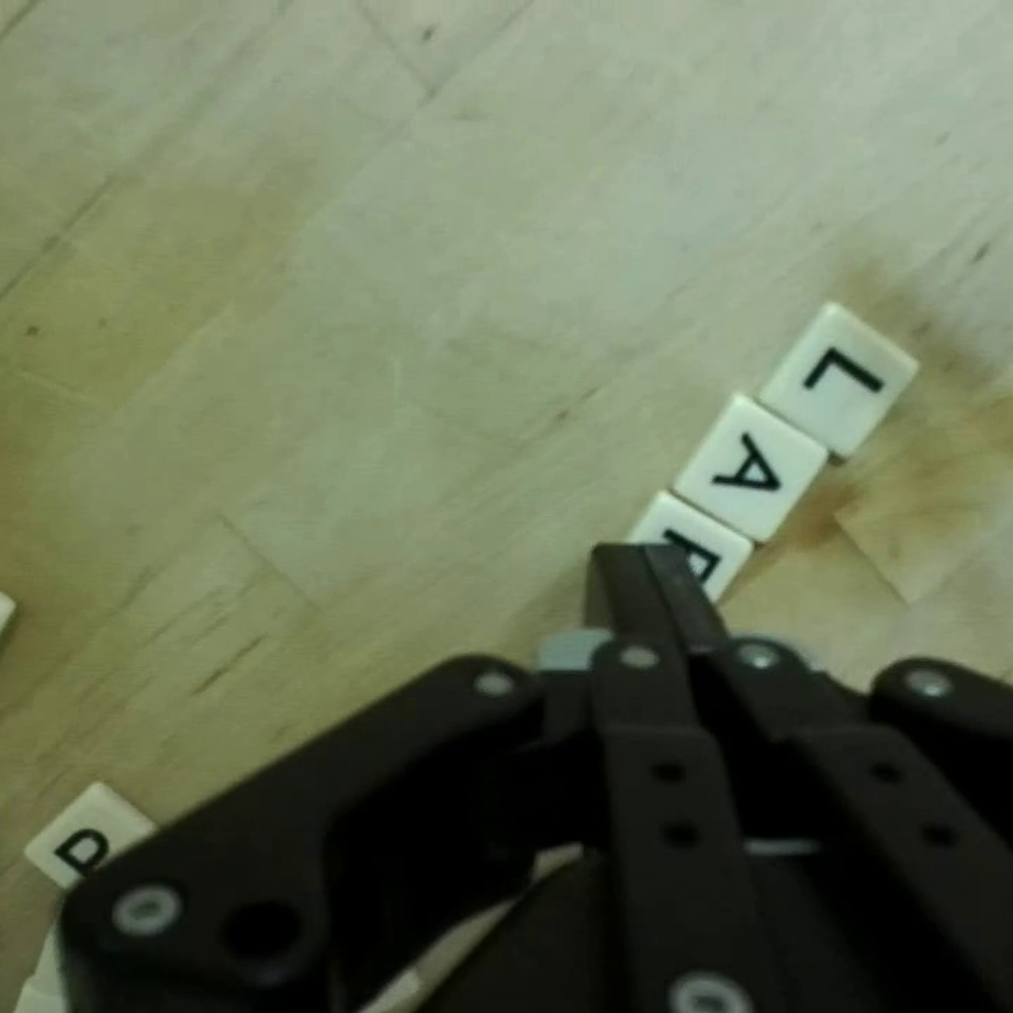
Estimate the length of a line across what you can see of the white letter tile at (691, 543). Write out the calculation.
Actual span ≈ 1.9 cm
Opposite edges: (644, 511), (736, 574)
Span in the image = sqrt((736 - 644)^2 + (574 - 511)^2) = 112 px
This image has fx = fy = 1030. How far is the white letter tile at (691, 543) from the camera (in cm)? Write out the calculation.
Depth = focal length * actual span / span in the image = 1030 * 1.9 / 112 = 17.5 cm
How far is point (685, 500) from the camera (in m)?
0.170
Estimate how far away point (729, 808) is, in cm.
9.2
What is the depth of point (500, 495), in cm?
17.0
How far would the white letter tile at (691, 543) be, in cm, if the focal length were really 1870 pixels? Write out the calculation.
Depth = focal length * actual span / span in the image = 1870 * 1.9 / 112 = 31.7 cm
